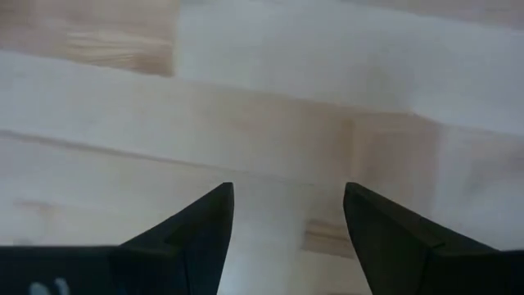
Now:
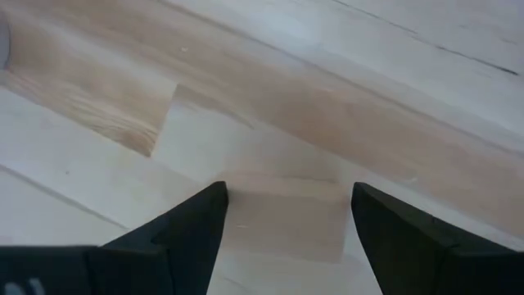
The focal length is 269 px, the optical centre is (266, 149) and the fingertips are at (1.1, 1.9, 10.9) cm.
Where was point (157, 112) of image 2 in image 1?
[165, 23]
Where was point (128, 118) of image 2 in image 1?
[135, 39]
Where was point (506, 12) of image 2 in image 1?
out of view
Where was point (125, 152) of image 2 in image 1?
[142, 77]
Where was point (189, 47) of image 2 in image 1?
out of view
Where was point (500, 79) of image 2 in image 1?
out of view
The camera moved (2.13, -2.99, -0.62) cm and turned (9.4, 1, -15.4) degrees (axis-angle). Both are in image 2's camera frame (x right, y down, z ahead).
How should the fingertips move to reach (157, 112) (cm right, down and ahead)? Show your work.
Same point in image 1: (165, 23)
Lens distortion: small
With the camera's turn undone = (165, 23) rotated by (-9.4, -1, 15.4) degrees = (196, 51)
Shift in y = 51 − 112 = -61 px
Pixels from centre = 51 − 149 = -98 px
Depth = (focal length × move down − pixels from centre × move ahead) / shift = (269 × (-2.99) − (-98) × (-0.62)) / (-61) = (-804.31 − 60.76) / (-61) = -865.07 / (-61) = 14.2 cm
Right of the camera = (x − centre x) × depth / focal length = (157 − 266) × 14.2 / 269 = -5.8 cm
Down from the camera = (y − centre y) × depth / focal length = (112 − 149) × 14.2 / 269 = -2.0 cm
From the fingertips = (right, down, depth) − fingertips = (-5.8, -2.0, 14.2) − (1.1, 1.9, 10.9) = (-6.9, -3.9, 3.3) cm
Would the fingertips close on that exact spot? no
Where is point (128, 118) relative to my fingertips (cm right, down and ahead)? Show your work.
Same point in image 1: (135, 39)
Lens distortion: small
With the camera's turn undone = (135, 39) rotated by (-9.4, -1, 15.4) degrees = (164, 57)
Shift in y = 57 − 118 = -61 px
Pixels from centre = 57 − 149 = -92 px
Depth = (focal length × move down − pixels from centre × move ahead) / shift = (269 × (-2.99) − (-92) × (-0.62)) / (-61) = (-804.31 − 57.04) / (-61) = -861.35 / (-61) = 14.1 cm
Right of the camera = (x − centre x) × depth / focal length = (128 − 266) × 14.1 / 269 = -7.2 cm
Down from the camera = (y − centre y) × depth / focal length = (118 − 149) × 14.1 / 269 = -1.6 cm
From the fingertips = (right, down, depth) − fingertips = (-7.2, -1.6, 14.1) − (1.1, 1.9, 10.9) = (-8.3, -3.5, 3.2) cm
Would the fingertips close on that exact spot? no
